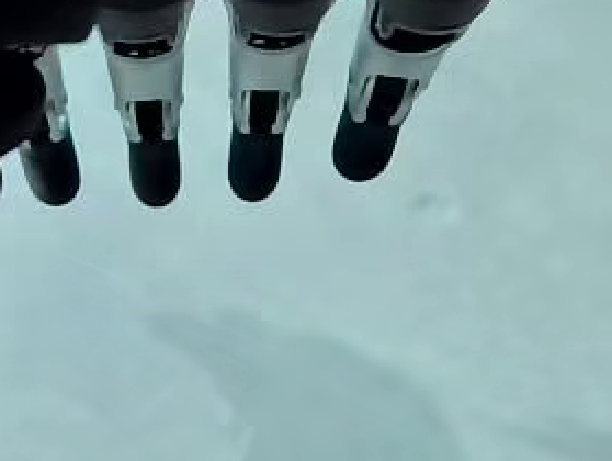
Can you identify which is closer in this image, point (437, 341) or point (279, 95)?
point (279, 95)

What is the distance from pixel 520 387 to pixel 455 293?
2.16 inches

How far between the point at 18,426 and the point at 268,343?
0.099 metres

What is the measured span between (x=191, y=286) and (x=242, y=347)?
0.028m

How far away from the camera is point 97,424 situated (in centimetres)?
18.5

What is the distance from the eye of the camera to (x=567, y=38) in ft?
1.759

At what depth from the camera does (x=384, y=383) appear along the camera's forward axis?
0.274 metres

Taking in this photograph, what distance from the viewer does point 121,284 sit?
0.211 meters

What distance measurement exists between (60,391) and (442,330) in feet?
0.603

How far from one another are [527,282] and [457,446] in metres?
0.118

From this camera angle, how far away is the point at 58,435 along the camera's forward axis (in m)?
0.176

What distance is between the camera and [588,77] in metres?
0.531

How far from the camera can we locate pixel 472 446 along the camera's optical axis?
293 mm

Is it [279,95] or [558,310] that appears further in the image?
[558,310]

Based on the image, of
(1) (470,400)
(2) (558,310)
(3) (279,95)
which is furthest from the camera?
(2) (558,310)

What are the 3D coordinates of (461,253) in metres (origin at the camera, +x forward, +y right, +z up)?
(0.345, 0.074, -0.013)

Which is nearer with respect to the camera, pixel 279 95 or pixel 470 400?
pixel 279 95

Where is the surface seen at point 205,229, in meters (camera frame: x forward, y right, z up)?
(0.245, -0.037, 0.001)

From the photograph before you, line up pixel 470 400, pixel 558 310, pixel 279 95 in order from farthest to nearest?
pixel 558 310, pixel 470 400, pixel 279 95

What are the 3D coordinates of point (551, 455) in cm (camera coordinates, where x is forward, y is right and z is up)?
(32.7, 11.2, -10.6)

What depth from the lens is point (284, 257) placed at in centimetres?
26.5

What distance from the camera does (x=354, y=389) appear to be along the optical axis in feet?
0.856

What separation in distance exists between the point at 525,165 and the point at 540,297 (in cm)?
8.5
